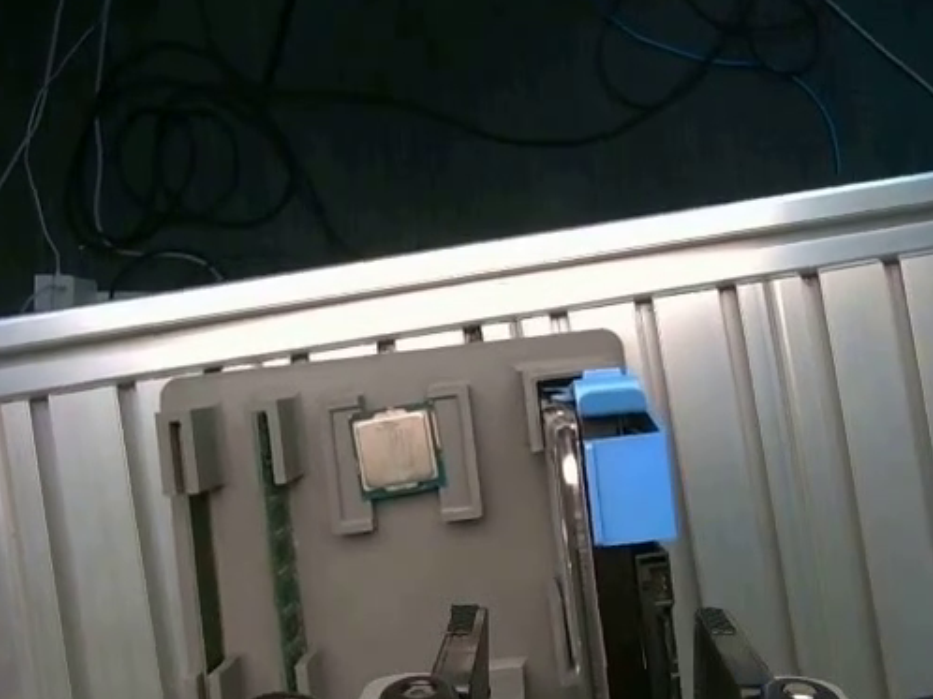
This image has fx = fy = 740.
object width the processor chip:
3.3 cm
